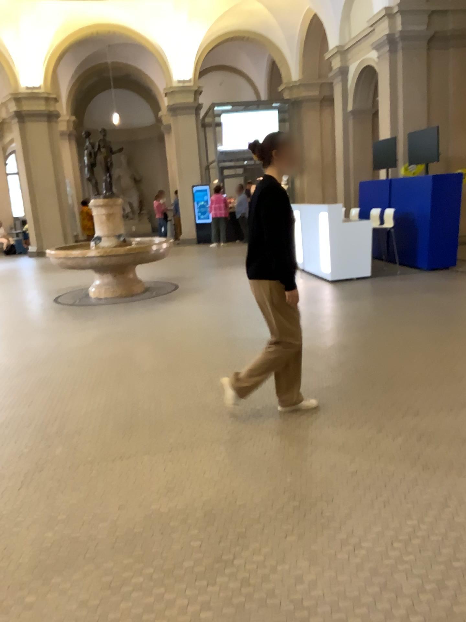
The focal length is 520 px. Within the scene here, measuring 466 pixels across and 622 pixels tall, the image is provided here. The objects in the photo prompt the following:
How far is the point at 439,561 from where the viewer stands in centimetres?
198

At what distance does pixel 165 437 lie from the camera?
3.15 metres

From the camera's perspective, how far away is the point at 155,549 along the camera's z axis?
7.08ft

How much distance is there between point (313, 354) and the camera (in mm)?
4527

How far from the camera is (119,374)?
4.35m

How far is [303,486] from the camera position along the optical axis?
254 centimetres

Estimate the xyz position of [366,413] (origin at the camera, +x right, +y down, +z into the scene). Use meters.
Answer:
(0.84, 0.65, 3.29)

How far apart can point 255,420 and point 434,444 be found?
1061 mm

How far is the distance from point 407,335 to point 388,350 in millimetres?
473

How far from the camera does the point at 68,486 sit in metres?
2.69

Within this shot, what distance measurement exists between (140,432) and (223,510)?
1.02 metres

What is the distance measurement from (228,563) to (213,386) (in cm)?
194

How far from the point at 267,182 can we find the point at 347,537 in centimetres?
185

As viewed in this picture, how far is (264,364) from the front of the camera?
318cm

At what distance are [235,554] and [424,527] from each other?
80 cm

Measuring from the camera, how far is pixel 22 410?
12.3 feet

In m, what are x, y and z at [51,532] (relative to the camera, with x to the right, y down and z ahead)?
(-0.82, 1.00, 2.33)

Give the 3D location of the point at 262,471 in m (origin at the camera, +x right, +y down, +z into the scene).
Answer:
(0.15, 0.84, 2.69)

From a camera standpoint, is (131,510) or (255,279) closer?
(131,510)
